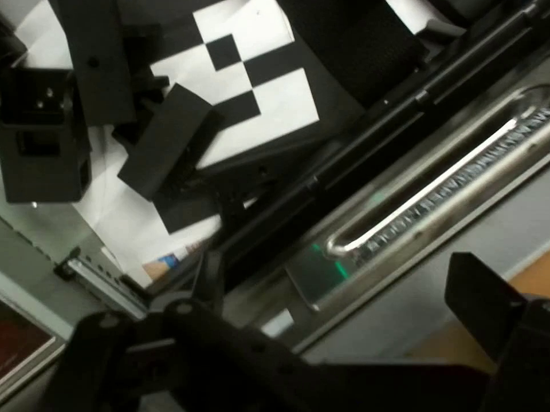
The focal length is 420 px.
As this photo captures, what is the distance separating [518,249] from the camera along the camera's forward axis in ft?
0.58

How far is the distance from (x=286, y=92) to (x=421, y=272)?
0.18 m

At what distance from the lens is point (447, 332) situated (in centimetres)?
16.7

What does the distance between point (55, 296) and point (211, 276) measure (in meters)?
0.22

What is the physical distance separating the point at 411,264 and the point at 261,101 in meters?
0.17

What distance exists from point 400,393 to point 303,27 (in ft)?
0.92

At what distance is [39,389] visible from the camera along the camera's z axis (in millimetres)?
357

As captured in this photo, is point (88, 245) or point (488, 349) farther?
point (88, 245)

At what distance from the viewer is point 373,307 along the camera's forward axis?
0.655 ft

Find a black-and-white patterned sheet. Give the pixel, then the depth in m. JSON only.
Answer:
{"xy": [285, 106], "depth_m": 0.326}

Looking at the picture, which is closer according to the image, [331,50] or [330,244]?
[330,244]

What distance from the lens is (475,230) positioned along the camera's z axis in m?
0.20

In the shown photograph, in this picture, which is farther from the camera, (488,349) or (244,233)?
(244,233)

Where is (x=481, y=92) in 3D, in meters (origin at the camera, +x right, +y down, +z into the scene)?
(0.146, -0.080, 0.304)

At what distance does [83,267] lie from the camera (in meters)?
0.29

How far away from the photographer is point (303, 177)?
12.29 inches

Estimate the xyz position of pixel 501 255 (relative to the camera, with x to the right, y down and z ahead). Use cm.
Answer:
(9.4, 2.1, 17.9)

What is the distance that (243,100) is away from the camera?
0.32 meters
